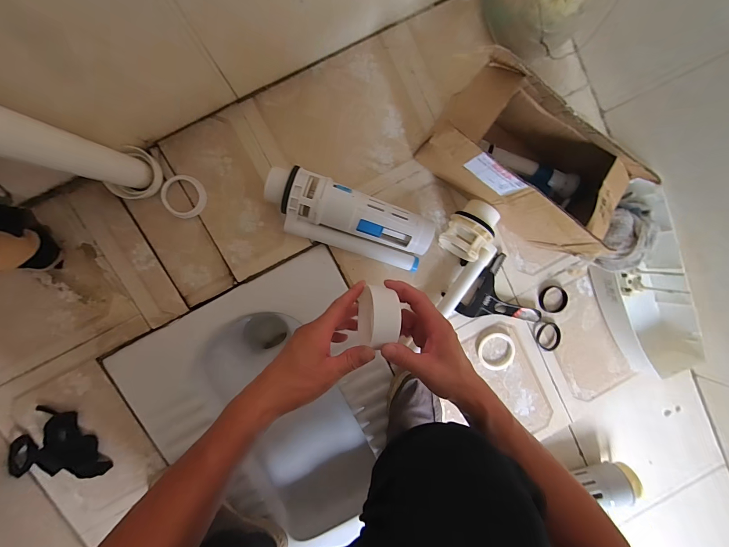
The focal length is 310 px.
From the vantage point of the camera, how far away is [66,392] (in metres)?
0.54

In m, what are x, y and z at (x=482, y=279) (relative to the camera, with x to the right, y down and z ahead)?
(0.225, 0.012, 0.598)

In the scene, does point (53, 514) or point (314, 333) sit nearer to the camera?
point (314, 333)

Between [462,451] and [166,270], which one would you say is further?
[166,270]

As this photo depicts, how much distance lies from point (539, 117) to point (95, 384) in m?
0.88

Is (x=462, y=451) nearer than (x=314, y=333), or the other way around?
(x=462, y=451)

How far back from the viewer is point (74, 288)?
0.53m

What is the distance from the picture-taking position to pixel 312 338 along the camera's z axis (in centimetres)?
34.7

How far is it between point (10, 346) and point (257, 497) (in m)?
0.51

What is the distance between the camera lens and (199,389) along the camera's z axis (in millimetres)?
613

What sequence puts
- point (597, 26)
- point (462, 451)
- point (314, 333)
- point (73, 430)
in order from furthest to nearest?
point (73, 430) > point (597, 26) > point (314, 333) > point (462, 451)

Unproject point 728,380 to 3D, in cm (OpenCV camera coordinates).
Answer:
(75.0, 22.0, 64.5)

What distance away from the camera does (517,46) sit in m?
0.54

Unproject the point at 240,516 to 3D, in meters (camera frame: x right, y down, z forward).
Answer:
(-0.231, 0.452, 0.584)

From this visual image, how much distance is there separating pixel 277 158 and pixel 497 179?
0.36 meters

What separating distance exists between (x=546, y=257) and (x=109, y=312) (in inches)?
31.79

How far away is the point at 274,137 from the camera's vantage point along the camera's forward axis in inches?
21.29

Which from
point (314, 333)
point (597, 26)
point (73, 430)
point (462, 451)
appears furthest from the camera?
point (73, 430)

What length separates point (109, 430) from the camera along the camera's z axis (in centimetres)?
56.1

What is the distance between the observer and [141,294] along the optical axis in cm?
54.7

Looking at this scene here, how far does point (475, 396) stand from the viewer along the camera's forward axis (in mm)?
353

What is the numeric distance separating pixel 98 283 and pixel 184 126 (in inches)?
12.09

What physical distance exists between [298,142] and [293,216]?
5.23 inches
